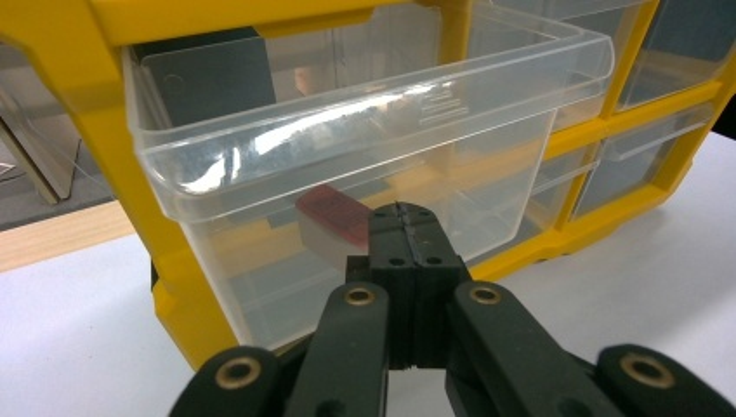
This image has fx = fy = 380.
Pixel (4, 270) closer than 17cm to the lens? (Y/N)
N
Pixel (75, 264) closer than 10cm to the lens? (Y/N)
N
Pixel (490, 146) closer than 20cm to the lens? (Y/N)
Y
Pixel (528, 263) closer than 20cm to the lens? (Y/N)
N
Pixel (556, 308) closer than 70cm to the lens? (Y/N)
Y
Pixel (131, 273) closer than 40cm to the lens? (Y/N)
Y
